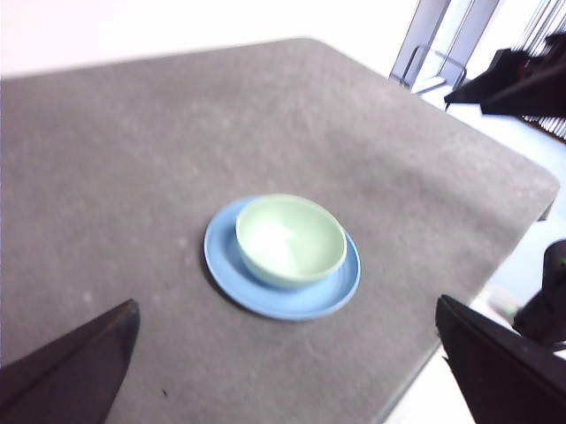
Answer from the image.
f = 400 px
[request] Work out how far the surface at (x=427, y=289) is from the bowl at (x=290, y=240).
a: 9.1 cm b: 4.2 cm c: 19.7 cm d: 43.0 cm
[reply] c
[request] i need the depth for the bowl at (x=290, y=240)
a: 54.3 cm b: 96.6 cm
[reply] a
[request] depth of the surface at (x=427, y=289)
a: 91.8 cm b: 54.7 cm
[reply] b
[request] Which is the more distant of the surface at (x=152, y=212) and the surface at (x=109, y=94)?
a: the surface at (x=152, y=212) b: the surface at (x=109, y=94)
[reply] b
[request] Is the surface at (x=406, y=224) less than 80 cm away from where the picture was taken?
a: No b: Yes
[reply] b
[request] Compare the depth of the surface at (x=103, y=376) and the surface at (x=406, y=296); which is closer to the camera?
a: the surface at (x=103, y=376) b: the surface at (x=406, y=296)
[reply] a
[request] Find the distance between the surface at (x=214, y=34) and the camera.
a: 138.6 cm b: 201.4 cm c: 292.5 cm d: 95.4 cm
[reply] d
[request] What's the straight distance from the surface at (x=109, y=94) over to the surface at (x=214, y=34)?
a: 34.8 cm b: 16.0 cm c: 165.8 cm d: 76.0 cm
[reply] a
